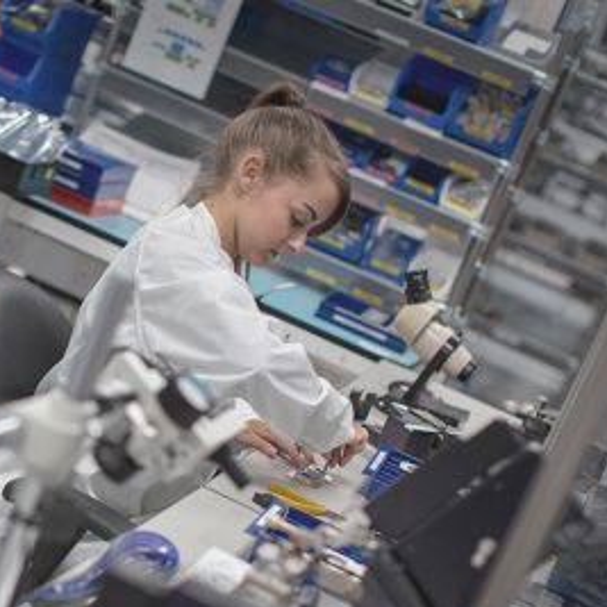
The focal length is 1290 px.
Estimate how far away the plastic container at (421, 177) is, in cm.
480.9
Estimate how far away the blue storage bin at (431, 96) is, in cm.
474.6
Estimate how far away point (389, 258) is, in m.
4.727
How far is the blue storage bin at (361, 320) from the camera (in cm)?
437.3
